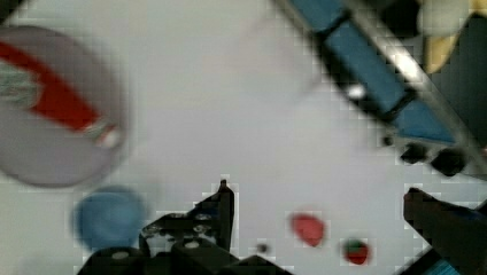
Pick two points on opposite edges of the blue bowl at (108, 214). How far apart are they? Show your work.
True span ≈ 10.5 cm
Edges: (73, 222), (144, 213)
Span in the image = sqrt((144 - 73)^2 + (222 - 213)^2) = 72 px
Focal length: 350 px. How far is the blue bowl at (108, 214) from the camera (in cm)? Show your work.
Depth = focal length * true span / span in the image = 350 * 10.5 / 72 = 51.0 cm
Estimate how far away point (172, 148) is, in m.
0.562
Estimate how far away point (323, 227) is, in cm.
55.1
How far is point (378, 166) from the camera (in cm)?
55.6
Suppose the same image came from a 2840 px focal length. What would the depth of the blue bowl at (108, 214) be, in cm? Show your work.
Depth = focal length * true span / span in the image = 2840 * 10.5 / 72 = 414.2 cm
